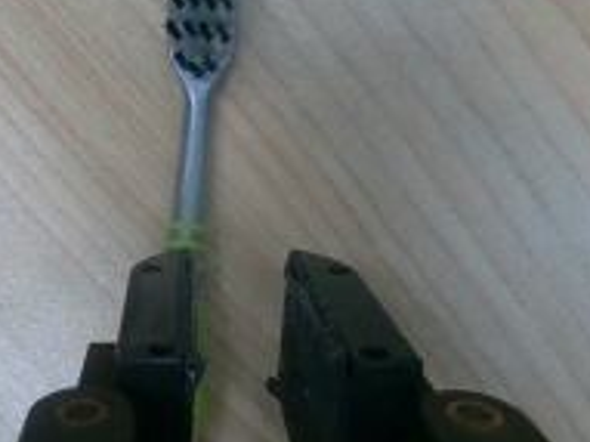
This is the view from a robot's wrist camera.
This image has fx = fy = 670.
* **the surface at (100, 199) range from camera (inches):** 5
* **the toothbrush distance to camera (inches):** 5
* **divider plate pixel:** Not in view
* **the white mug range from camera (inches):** No white mug in this image
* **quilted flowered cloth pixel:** Not found
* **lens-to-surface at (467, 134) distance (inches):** 5
